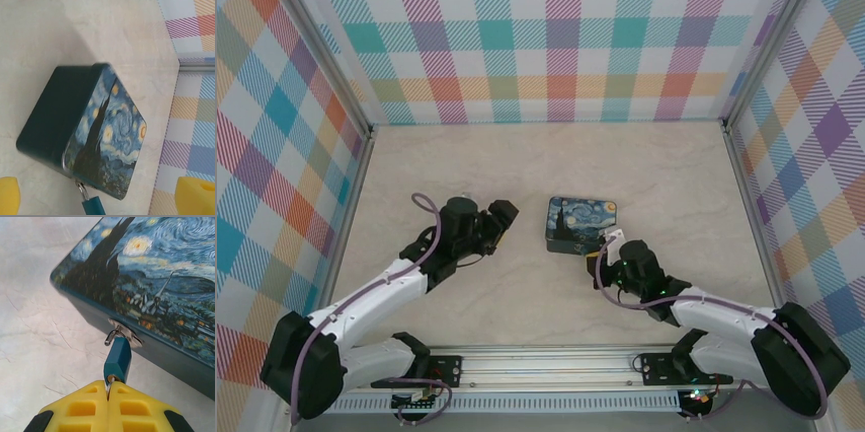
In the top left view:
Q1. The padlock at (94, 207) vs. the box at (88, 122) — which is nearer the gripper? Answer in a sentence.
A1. The box is closer.

